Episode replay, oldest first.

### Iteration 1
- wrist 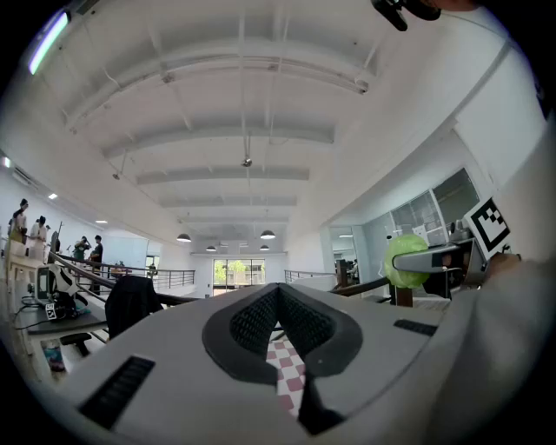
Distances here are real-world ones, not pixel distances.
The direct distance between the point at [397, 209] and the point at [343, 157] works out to eight feet.
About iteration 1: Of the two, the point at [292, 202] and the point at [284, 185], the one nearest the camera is the point at [284, 185].
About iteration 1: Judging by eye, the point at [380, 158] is five feet from the camera.

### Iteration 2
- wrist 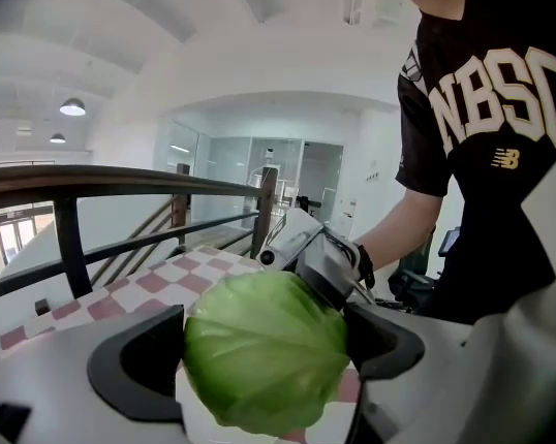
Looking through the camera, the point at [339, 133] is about ten feet away.
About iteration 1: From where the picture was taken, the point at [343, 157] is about seven feet away.
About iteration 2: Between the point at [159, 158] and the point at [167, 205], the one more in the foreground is the point at [167, 205].
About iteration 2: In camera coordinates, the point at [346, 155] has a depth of eleven feet.
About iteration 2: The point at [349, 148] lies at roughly eleven feet from the camera.
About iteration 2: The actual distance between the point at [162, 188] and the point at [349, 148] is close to twelve feet.
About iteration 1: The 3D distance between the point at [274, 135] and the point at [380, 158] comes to six feet.
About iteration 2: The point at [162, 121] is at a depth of eight feet.
